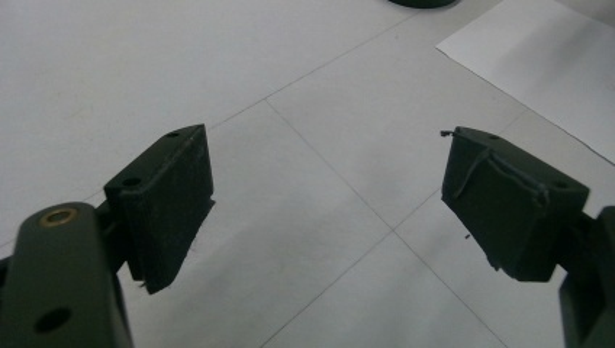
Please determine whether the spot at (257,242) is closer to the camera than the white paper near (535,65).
Yes.
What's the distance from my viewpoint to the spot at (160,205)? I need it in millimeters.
67mm.
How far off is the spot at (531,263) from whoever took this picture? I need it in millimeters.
69mm.
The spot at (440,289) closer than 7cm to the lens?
No.
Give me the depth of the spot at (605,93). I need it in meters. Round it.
0.17m.
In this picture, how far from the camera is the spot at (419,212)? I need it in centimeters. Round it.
13cm.
